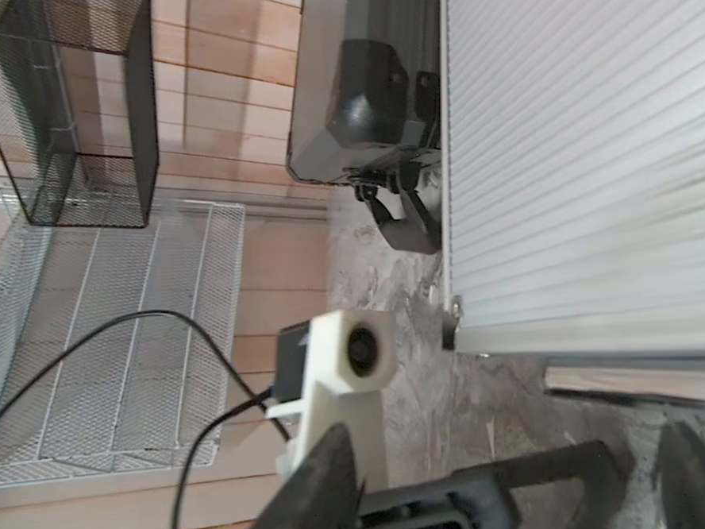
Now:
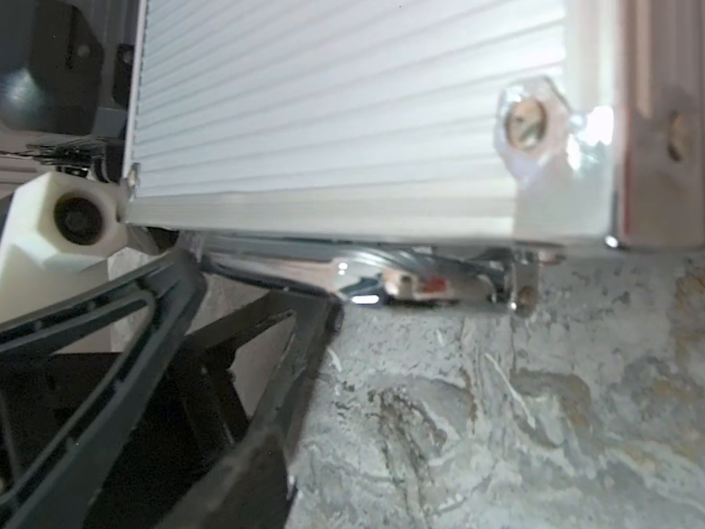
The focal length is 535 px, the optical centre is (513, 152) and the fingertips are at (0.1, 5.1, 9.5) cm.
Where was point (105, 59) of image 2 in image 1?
[409, 83]
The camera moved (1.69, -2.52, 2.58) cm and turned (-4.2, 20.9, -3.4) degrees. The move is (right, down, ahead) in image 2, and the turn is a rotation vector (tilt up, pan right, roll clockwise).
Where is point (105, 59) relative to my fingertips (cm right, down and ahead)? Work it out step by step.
Same point in image 1: (409, 83)
Lens distortion: small
Without the rotation = (409, 83) rotated by (4.2, -20.9, 3.4) degrees = (183, 15)
Disparity in x = 183 - 105 = 78 px
Pixels from centre = 183 - 513 = -330 px
Depth = (focal length · move right - pixels from centre · move ahead) / disparity = (535 · 1.69 - (-330) · 2.58) / 78 = (904.15 - (-851.4)) / 78 = 1755.55 / 78 = 22.5 cm
Right of the camera ≈ -17.2 cm
Down from the camera ≈ -3.7 cm
Offset = (right, down, depth) - fingertips = (-17.2, -3.7, 22.5) - (0.1, 5.1, 9.5) = (-17.3, -8.8, 13.0) cm
Between the fingers? no
